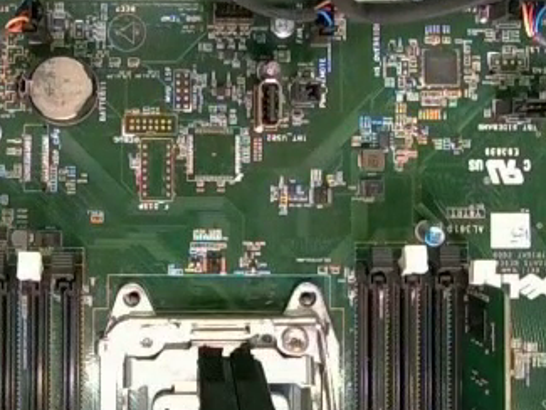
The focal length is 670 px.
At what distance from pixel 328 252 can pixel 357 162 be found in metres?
0.031

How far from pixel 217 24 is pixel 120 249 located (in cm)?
8.1

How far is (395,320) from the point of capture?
0.733 feet

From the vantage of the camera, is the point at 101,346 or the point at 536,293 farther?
the point at 536,293

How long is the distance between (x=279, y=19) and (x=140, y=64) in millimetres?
48

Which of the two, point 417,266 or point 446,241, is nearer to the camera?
point 417,266

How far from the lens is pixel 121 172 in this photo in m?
0.214

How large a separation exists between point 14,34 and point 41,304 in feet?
0.291

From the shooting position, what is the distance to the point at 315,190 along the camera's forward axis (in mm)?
223

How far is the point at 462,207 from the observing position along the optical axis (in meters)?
0.230

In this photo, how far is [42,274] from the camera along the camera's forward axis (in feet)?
0.661

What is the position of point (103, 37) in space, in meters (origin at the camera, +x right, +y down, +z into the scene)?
(-0.056, -0.055, 0.211)

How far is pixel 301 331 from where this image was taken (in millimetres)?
218

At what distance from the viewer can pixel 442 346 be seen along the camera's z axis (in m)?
0.226

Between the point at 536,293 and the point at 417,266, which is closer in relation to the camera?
the point at 417,266

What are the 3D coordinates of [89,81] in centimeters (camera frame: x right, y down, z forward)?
(-5.8, -3.9, 20.5)

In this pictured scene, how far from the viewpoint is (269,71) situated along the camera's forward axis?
0.682 ft

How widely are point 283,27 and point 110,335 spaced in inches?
4.51

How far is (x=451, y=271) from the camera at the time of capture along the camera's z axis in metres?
0.214

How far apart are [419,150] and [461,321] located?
0.185 feet

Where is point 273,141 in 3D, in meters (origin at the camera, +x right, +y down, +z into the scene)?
(0.000, -0.021, 0.220)
